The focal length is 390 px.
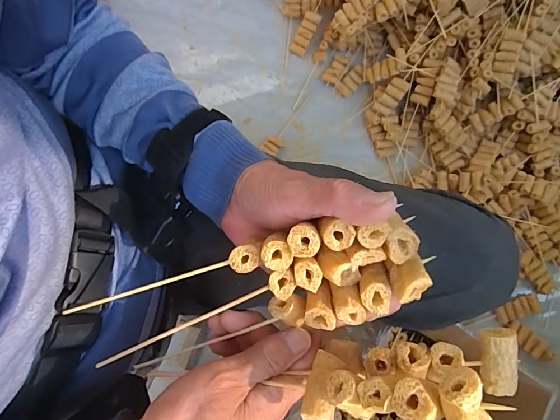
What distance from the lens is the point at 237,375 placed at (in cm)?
23.1

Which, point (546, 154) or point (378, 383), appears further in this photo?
point (546, 154)

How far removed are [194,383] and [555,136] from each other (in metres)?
0.897

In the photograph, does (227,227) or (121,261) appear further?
(121,261)

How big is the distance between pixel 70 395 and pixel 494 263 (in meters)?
0.365

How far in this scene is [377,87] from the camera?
85.5cm

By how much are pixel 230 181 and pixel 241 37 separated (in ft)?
2.474

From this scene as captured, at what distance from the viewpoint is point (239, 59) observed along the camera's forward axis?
888 millimetres

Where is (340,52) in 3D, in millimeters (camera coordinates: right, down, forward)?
(141, -366, 900)

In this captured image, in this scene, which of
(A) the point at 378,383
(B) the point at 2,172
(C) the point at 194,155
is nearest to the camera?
(A) the point at 378,383

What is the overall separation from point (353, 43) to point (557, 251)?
620mm

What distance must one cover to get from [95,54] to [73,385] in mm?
255

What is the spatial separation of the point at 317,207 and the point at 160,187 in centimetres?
15.0

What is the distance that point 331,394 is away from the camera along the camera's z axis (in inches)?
7.98

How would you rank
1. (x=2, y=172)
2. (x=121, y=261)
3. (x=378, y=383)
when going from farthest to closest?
(x=121, y=261) → (x=2, y=172) → (x=378, y=383)

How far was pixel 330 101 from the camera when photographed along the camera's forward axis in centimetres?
86.5

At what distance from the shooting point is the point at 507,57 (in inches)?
29.29

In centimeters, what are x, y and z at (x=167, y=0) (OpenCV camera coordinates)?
(-26.4, -49.0, 90.8)

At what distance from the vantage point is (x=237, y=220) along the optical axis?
0.895 feet

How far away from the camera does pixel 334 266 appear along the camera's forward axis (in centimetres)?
22.9

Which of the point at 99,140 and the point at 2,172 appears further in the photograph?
the point at 99,140

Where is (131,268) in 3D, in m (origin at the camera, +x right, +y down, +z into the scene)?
(-0.121, 0.048, 0.317)

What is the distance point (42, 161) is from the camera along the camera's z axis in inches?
10.39
